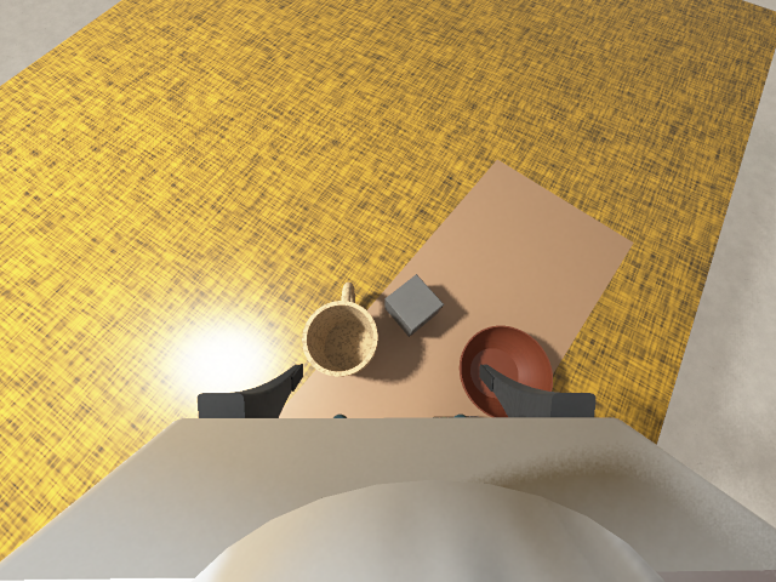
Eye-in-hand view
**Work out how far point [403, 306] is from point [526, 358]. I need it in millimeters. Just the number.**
155

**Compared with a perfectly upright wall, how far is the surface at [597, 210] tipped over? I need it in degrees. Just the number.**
90

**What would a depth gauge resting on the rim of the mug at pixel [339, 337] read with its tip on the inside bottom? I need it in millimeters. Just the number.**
65

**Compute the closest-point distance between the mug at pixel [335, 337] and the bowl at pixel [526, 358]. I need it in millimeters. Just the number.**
89

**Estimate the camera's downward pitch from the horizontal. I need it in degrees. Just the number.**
72

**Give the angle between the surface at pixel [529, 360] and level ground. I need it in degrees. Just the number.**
56

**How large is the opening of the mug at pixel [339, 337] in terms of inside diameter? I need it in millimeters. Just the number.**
65

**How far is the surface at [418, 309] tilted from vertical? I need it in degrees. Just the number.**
90

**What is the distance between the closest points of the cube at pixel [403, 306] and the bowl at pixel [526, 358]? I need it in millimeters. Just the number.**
45

